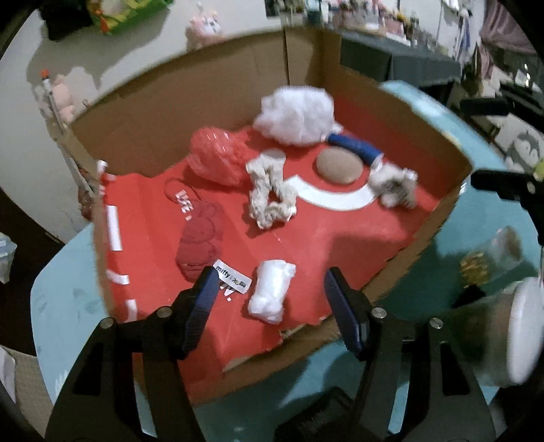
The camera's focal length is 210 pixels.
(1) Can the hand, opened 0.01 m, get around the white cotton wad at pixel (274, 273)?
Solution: no
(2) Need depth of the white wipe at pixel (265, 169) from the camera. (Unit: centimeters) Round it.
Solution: 21 cm
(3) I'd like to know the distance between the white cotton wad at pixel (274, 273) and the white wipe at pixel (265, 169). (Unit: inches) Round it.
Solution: 4 in
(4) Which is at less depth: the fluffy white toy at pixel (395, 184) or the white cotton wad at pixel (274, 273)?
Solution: the white cotton wad
